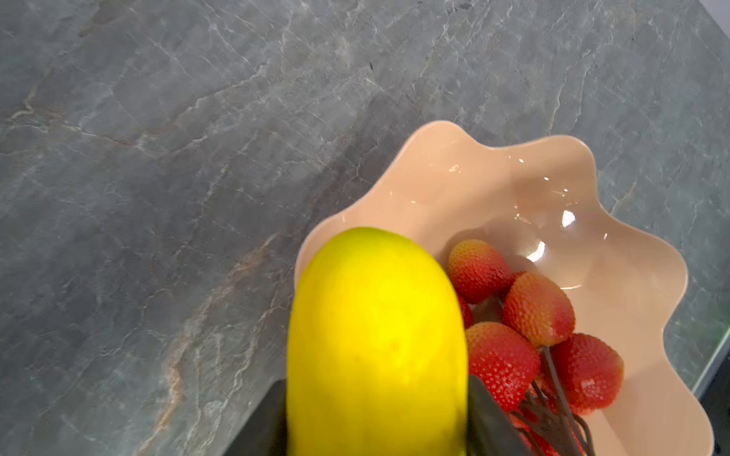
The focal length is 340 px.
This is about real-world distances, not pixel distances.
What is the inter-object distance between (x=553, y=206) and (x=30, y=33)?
1.190 feet

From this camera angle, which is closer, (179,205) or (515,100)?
(179,205)

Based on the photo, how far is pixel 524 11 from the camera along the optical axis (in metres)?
0.307

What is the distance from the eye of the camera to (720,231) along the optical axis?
1.055 ft

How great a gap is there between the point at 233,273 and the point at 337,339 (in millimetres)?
173

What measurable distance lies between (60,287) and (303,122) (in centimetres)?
17.5

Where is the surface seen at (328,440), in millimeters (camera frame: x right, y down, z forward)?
(-7, 40, 73)

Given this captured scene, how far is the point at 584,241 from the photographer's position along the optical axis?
0.239 metres

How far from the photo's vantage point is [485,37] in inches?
11.54

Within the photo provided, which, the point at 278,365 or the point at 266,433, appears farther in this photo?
the point at 278,365

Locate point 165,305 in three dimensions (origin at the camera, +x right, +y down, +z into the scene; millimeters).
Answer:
(-122, 44, 216)

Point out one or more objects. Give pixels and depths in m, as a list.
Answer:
- yellow fruit (377, 352): 0.072 m
- peach-pink fruit bowl (484, 177): 0.227 m

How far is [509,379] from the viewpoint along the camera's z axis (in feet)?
0.573

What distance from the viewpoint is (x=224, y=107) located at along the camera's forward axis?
23.8cm

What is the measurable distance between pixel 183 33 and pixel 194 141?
77 millimetres

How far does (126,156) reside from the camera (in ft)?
0.727

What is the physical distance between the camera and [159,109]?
0.229 meters
